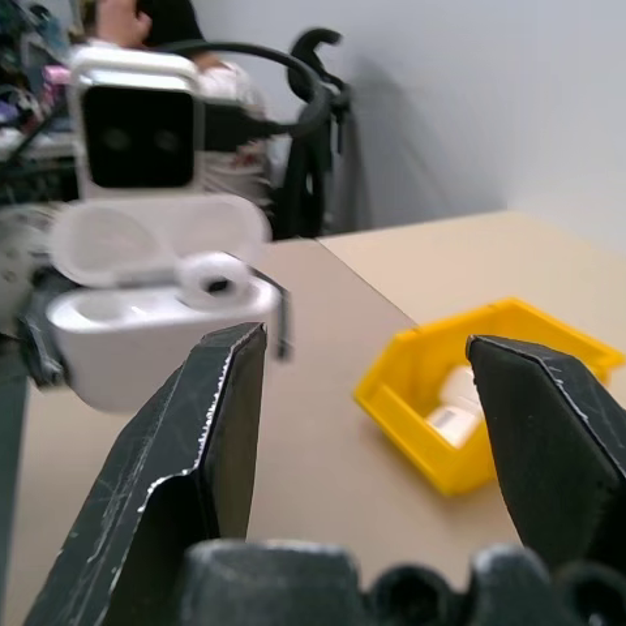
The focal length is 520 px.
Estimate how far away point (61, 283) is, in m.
0.143
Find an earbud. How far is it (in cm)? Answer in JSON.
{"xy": [214, 279], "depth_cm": 13.6}
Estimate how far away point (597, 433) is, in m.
0.064
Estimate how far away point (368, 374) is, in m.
0.387
